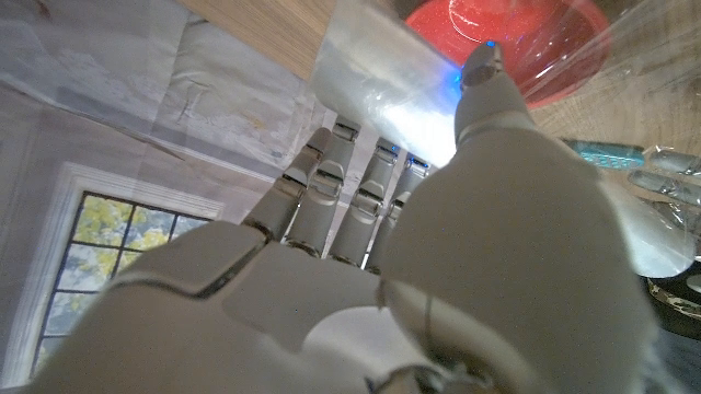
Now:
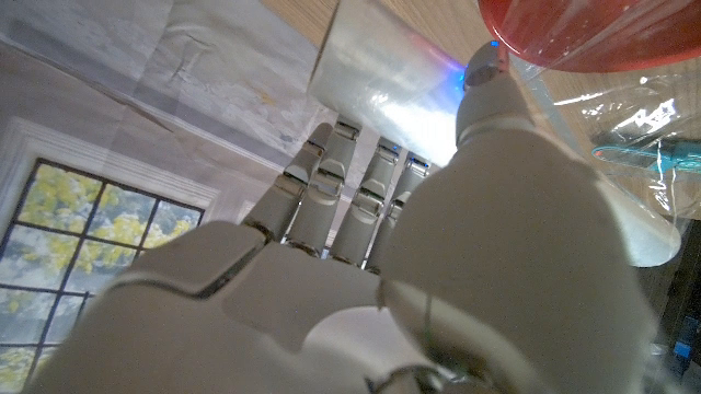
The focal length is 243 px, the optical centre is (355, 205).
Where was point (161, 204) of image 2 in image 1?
[179, 218]
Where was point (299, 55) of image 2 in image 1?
[282, 84]
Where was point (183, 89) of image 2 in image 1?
[189, 124]
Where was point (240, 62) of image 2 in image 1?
[233, 96]
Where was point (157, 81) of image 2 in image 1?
[168, 120]
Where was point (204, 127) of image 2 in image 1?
[208, 153]
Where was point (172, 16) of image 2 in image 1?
[176, 67]
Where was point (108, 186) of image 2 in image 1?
[138, 208]
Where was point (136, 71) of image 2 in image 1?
[151, 114]
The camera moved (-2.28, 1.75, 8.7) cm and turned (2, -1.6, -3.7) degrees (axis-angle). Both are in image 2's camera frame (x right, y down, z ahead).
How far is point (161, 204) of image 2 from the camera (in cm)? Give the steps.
In image 1: (179, 218)
Lens distortion: small
Without the rotation = (179, 218) rotated by (-2, 1.6, 3.7) degrees = (188, 215)
Shift in x = 188 - 161 = 27 px
Pixels from centre = 188 - 355 = -167 px
Depth = (focal length * move right - pixels from centre * move ahead) / shift = (243 * (-2.28) - (-167) * 8.7) / 27 = (-554.04 - (-1452.9)) / 27 = 898.86 / 27 = 33.3 cm
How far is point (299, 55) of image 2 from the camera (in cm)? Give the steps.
In image 1: (282, 84)
Lens distortion: small, but non-square pixels can throw off triangulation
Depth: about 40.2 cm
